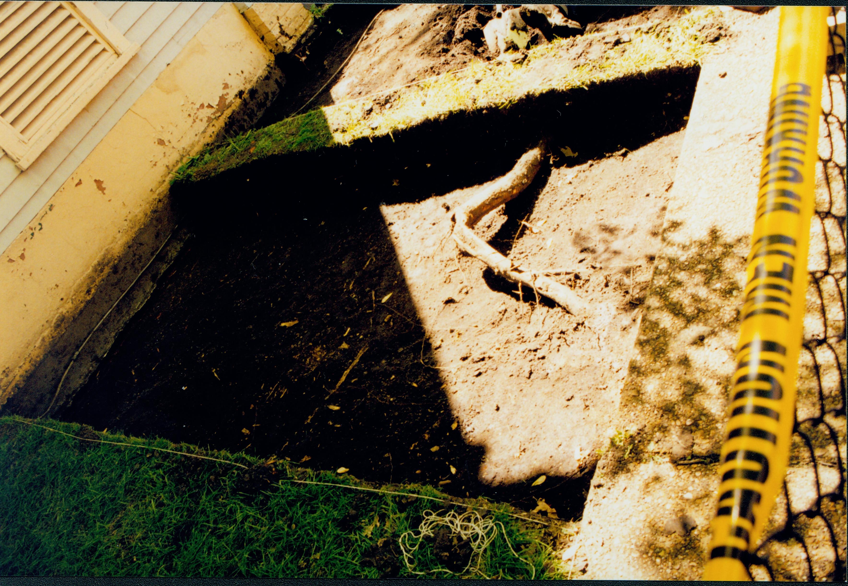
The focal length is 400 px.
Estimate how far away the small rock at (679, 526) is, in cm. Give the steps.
Endpoints: (663, 532), (696, 523)
Physical span: about 13.2 cm
Apparent span = sqrt((696 - 663)^2 + (532 - 523)^2) = 34 px
Depth = focal length * physical span / apparent span = 400 * 13.2 / 34 = 155.3 cm
